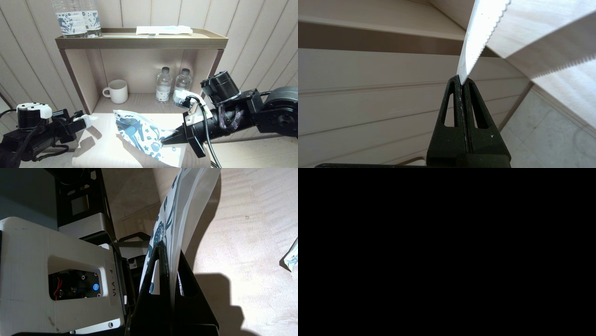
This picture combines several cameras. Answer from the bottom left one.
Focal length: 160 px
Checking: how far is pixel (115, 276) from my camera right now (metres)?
~0.388 metres
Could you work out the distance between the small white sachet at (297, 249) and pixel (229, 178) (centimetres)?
~12.8 centimetres
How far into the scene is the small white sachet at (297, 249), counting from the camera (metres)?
~0.187 metres
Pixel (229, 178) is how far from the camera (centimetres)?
~23.1 centimetres
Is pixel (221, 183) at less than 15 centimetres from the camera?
No
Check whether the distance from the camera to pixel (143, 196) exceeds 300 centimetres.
No
